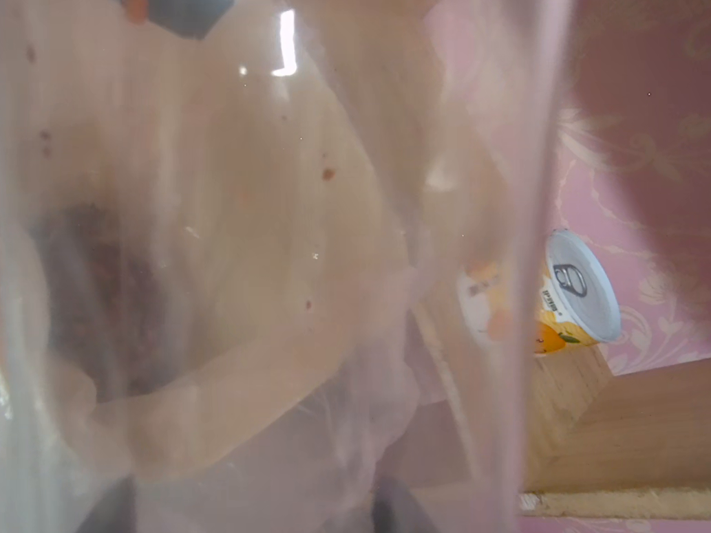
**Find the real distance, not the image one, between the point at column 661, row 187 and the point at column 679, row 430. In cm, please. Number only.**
21.1

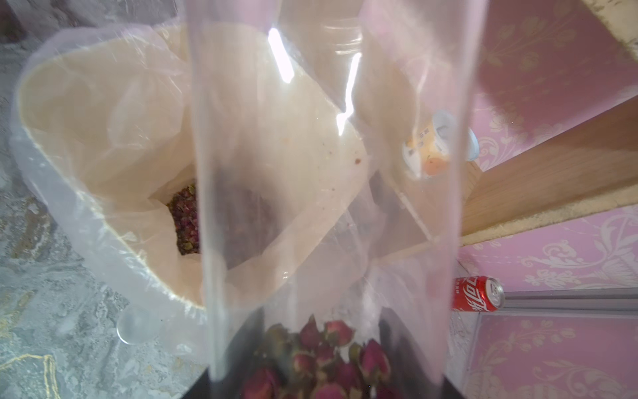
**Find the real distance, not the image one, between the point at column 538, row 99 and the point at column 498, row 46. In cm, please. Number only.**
10.1

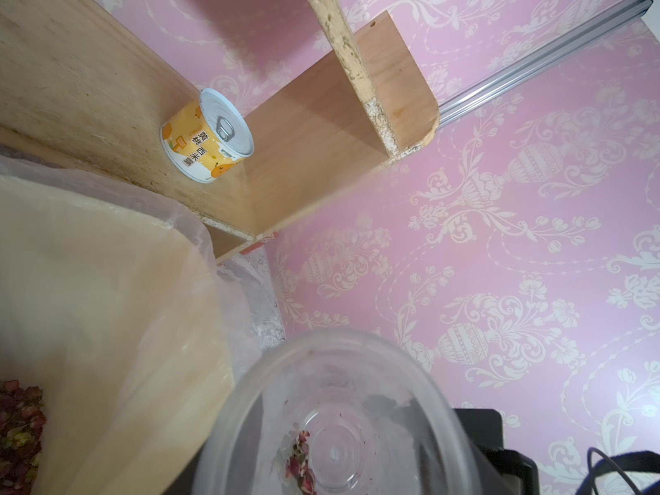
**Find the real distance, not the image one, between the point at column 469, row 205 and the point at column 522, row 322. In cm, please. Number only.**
25.4

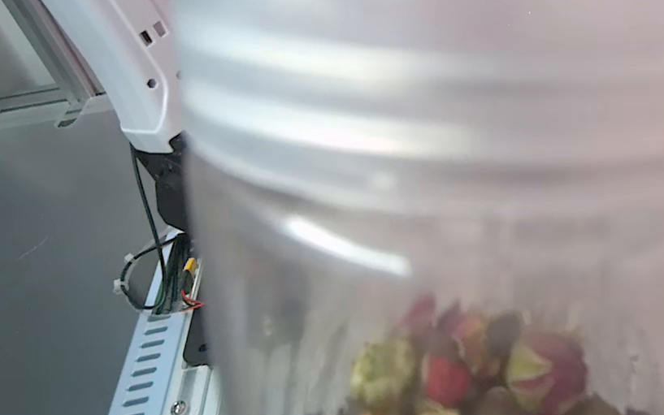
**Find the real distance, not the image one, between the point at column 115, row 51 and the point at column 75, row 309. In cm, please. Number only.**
25.4

